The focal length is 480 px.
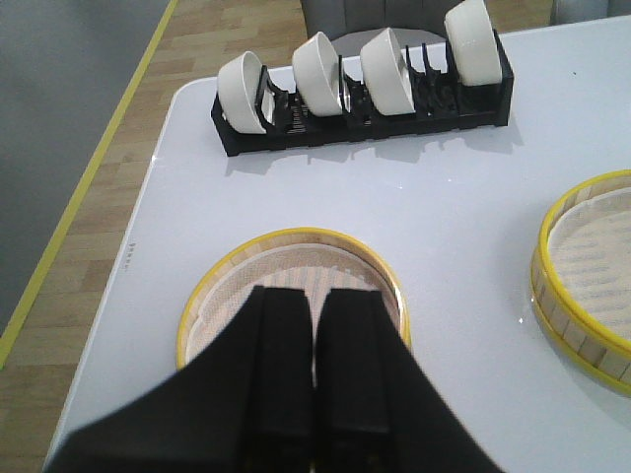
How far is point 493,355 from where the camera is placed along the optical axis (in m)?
0.460

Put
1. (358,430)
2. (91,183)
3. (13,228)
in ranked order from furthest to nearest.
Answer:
(91,183), (13,228), (358,430)

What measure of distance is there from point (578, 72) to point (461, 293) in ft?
1.384

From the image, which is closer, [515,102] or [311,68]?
[311,68]

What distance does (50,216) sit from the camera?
1817mm

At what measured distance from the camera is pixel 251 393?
7.7 cm

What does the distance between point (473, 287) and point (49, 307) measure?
61.62 inches

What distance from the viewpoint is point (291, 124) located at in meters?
0.718

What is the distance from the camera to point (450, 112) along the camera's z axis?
0.665 meters

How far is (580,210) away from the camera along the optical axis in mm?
499

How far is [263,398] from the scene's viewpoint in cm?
7.8

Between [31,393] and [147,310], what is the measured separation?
3.838 ft

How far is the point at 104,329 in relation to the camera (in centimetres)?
55.5

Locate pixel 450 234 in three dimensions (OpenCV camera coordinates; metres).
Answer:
(0.155, 0.023, 0.562)

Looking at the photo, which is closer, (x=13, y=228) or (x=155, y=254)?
(x=155, y=254)

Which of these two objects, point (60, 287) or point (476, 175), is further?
point (60, 287)

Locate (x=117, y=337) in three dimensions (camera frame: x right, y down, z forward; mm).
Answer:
(-222, 138, 545)

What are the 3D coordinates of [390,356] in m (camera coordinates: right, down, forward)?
(0.014, 0.026, 0.089)

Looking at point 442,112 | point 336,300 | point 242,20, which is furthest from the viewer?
point 242,20

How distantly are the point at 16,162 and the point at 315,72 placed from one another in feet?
4.839

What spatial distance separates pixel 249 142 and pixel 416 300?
346 mm

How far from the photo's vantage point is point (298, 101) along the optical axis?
2.421 feet

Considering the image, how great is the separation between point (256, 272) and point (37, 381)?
1277 mm
